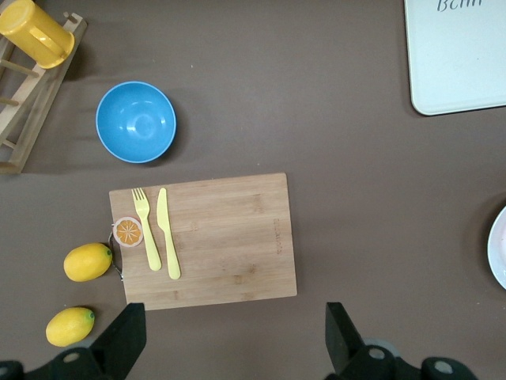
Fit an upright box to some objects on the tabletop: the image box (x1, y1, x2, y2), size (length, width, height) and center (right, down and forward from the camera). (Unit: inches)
1. yellow lemon: [64, 243, 112, 282], [2.8, 2.4, 2.4], [-11.6, 5.0, 22.1] in
2. blue bowl: [96, 82, 176, 163], [5.2, 5.0, 1.9], [-7.9, -4.6, 21.5] in

